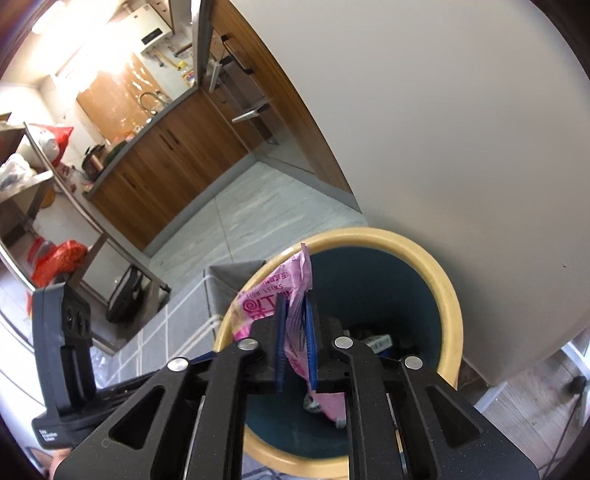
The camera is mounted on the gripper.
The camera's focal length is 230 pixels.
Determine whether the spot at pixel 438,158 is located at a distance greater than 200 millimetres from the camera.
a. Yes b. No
b

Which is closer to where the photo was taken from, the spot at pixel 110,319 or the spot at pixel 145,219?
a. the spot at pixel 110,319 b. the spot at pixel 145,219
a

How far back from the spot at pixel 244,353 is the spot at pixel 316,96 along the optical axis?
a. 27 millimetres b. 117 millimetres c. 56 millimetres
b

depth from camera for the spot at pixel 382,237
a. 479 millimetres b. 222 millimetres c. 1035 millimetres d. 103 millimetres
b

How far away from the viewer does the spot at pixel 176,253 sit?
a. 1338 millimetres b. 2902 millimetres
a

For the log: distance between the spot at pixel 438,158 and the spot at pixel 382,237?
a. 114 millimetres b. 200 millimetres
a

